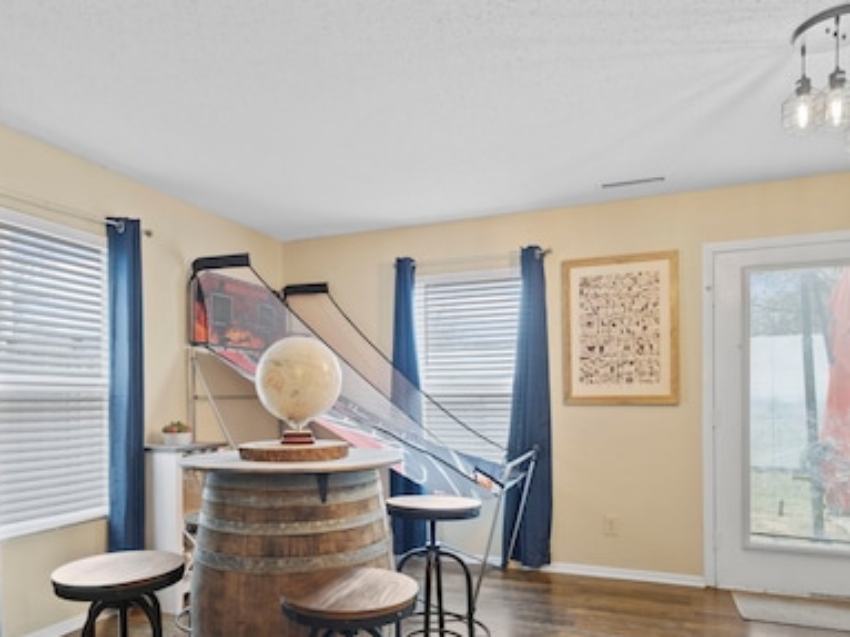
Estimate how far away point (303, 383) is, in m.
2.088
